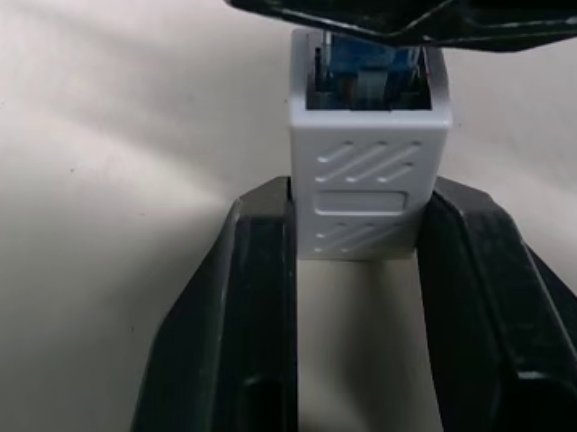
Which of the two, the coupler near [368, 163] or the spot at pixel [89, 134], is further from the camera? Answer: The spot at pixel [89, 134] is further.
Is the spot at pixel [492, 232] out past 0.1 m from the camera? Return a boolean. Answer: False
